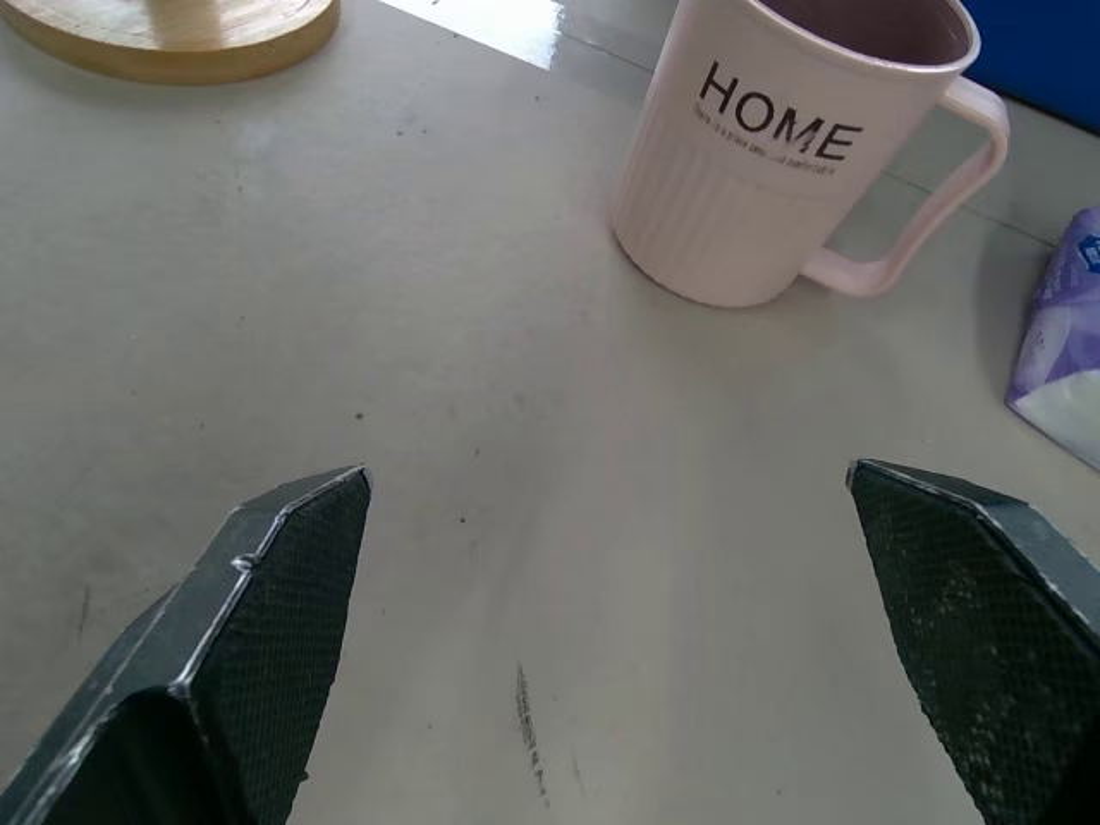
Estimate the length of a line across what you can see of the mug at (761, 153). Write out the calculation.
Real size: about 10.5 cm
Edge pixels: (629, 153), (1004, 153)
Size in pixels = 1004 - 629 = 375 px
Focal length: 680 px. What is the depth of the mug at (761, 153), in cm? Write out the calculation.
Distance = focal length * real size / size in pixels = 680 * 10.5 / 375 = 19.0 cm
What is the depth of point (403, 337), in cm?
19.7
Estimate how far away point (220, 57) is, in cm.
24.0
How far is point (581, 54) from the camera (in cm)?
29.2
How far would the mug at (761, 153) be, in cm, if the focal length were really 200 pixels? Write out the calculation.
Distance = focal length * real size / size in pixels = 200 * 10.5 / 375 = 5.6 cm
